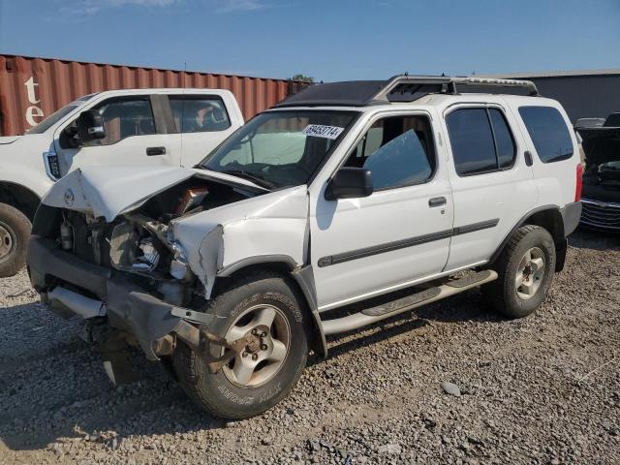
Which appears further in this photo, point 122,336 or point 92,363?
point 92,363

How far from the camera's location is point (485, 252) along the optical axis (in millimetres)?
4566

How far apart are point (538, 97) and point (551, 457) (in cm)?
354

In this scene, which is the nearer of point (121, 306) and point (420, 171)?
point (121, 306)

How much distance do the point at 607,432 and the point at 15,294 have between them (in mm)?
5127

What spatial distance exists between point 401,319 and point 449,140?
1.67 metres

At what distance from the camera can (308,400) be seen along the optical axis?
11.3 feet

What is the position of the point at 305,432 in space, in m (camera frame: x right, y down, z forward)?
(-0.03, 1.17, 3.10)

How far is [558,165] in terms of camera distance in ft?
16.4

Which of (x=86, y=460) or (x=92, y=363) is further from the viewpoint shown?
(x=92, y=363)

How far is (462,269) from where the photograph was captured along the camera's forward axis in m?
4.49

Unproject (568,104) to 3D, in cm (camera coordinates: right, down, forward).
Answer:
(1027, -511, 2103)

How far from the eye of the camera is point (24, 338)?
13.8 feet

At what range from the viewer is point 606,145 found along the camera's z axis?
8.88m

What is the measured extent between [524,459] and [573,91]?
2136 cm

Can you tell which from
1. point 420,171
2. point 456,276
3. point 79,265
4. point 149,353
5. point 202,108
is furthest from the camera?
point 202,108

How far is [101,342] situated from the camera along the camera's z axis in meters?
3.06

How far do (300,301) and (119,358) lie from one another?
1.12m

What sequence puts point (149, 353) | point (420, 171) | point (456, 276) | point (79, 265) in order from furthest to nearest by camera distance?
point (456, 276) → point (420, 171) → point (79, 265) → point (149, 353)

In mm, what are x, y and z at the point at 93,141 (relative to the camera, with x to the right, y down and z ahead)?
(-2535, -1061, 6191)

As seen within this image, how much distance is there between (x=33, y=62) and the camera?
8531 mm

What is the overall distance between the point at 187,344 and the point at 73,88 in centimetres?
760

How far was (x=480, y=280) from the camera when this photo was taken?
14.7 feet
